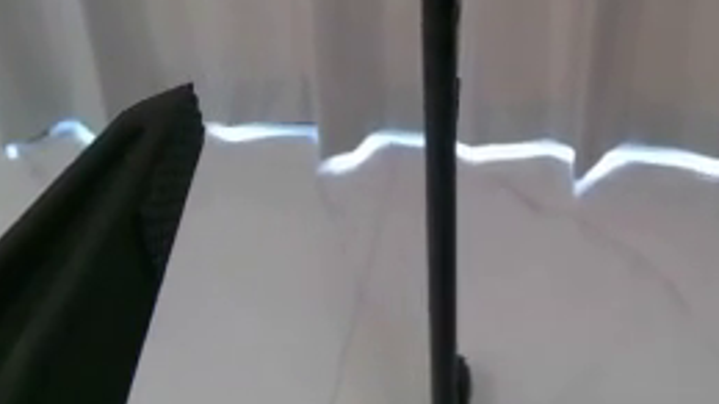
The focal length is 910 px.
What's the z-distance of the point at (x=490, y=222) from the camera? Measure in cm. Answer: 138.8cm
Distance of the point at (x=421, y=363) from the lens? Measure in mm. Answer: 1158mm
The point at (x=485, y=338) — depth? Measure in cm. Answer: 118.4cm
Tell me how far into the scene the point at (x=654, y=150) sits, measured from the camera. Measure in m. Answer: 1.511m
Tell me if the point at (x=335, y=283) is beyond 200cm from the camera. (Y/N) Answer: N
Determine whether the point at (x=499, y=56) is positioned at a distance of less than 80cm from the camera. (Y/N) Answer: N
